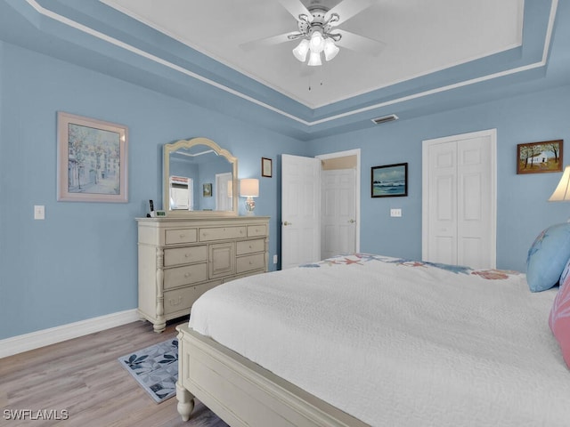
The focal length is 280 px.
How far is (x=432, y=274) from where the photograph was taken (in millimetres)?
1891

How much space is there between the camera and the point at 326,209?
580cm

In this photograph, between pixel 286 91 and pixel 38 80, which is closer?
pixel 38 80

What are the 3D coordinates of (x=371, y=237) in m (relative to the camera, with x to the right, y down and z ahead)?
(1.33, 0.36, 4.32)

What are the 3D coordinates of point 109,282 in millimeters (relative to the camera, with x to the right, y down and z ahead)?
(-1724, 680, 2785)

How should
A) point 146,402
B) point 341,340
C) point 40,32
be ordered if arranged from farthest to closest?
1. point 40,32
2. point 146,402
3. point 341,340

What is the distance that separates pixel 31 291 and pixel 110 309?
2.16ft

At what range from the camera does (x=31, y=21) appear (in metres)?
1.98

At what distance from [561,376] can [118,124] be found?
3393 mm

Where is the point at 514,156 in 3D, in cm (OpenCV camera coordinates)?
(260, -65, 321)

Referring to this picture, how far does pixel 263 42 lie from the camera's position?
2223 millimetres

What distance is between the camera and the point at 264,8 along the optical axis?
7.34ft

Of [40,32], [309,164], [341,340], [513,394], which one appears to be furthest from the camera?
[309,164]

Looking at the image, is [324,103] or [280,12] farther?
[324,103]

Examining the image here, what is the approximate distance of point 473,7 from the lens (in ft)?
7.27

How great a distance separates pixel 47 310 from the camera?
2.41 meters

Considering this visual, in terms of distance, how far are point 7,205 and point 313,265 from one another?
2.45 metres

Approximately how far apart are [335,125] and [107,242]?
335 cm

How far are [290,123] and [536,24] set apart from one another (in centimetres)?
279

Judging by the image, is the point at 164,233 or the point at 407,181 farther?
the point at 407,181

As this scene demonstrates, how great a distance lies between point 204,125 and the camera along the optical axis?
11.8ft

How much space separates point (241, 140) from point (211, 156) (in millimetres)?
625

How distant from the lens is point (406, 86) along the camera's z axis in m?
3.46
